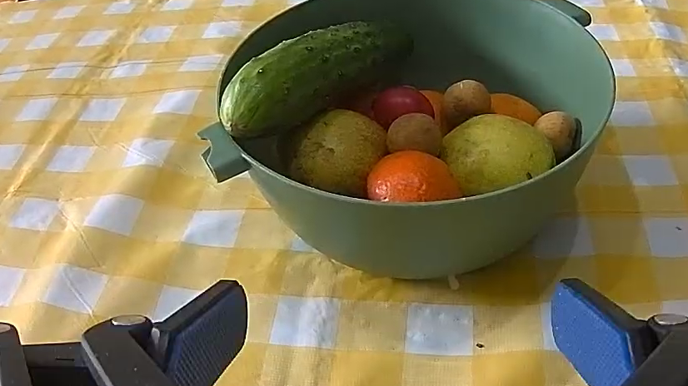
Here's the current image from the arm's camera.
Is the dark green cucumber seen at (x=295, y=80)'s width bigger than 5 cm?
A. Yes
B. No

B. No

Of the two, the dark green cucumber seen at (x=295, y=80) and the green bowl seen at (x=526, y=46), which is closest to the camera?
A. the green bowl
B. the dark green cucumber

B. the dark green cucumber

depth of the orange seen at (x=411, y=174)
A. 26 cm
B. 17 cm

A. 26 cm

